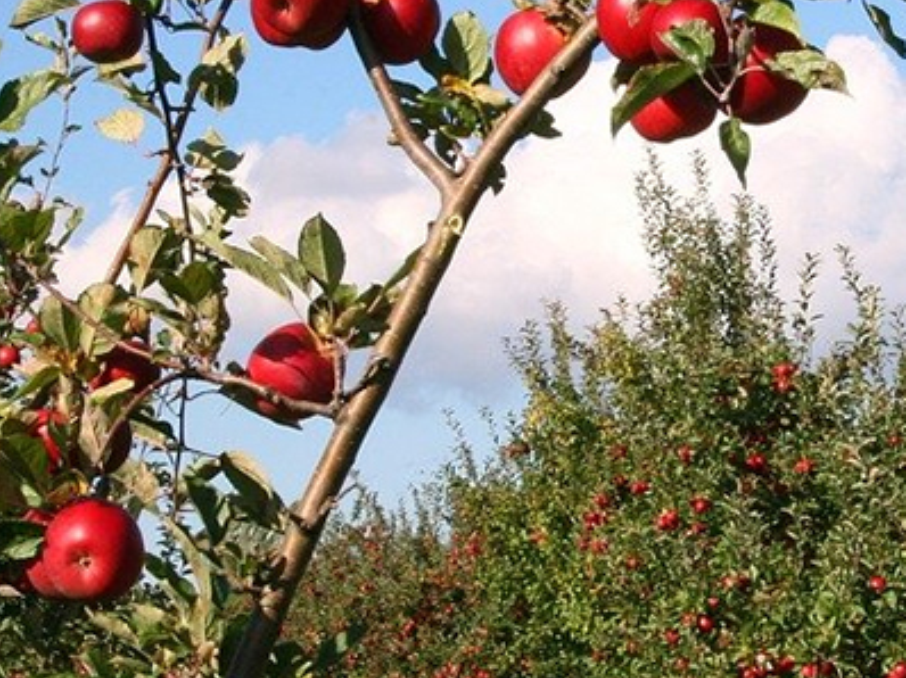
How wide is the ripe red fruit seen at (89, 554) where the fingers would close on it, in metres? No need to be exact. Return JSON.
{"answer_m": 0.08}

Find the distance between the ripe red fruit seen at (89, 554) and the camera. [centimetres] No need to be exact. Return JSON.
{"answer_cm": 186}

